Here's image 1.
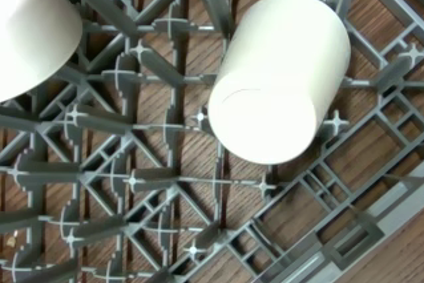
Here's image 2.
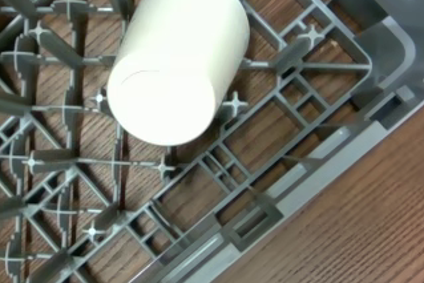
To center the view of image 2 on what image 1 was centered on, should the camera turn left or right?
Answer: Left
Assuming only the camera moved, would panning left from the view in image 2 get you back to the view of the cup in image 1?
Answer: Yes
